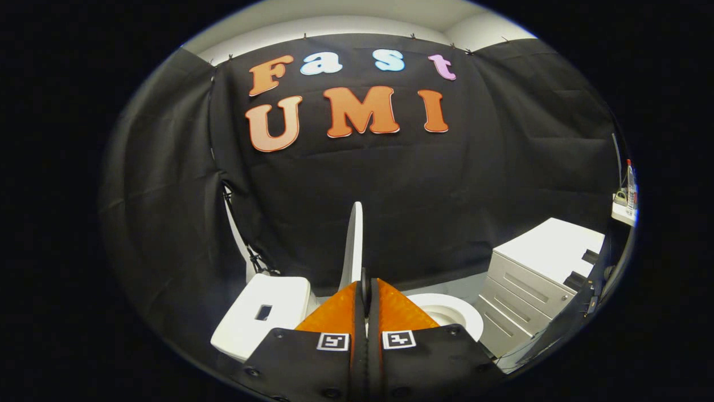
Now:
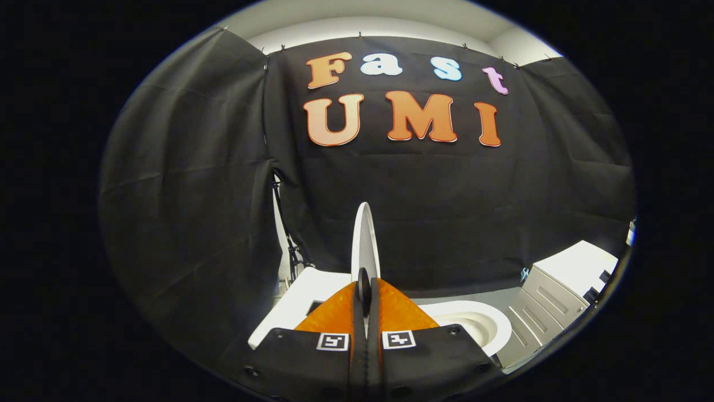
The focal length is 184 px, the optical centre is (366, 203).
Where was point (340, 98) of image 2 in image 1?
[279, 102]
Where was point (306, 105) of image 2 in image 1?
[248, 113]
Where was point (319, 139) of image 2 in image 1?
[261, 145]
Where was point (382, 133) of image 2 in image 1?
[322, 132]
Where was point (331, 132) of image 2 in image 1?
[272, 137]
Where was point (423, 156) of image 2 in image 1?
[366, 150]
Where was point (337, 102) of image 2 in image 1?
[276, 107]
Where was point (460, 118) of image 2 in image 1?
[402, 108]
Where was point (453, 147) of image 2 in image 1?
[397, 138]
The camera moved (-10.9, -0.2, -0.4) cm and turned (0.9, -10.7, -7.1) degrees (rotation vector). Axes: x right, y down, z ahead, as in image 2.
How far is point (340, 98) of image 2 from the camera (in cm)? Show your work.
Match in image 1: (279, 102)
Lens distortion: too large to triangulate
Depth by eye: about 93.6 cm
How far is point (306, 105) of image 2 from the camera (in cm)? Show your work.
Match in image 1: (248, 113)
Lens distortion: too large to triangulate
Depth by eye: about 96.4 cm
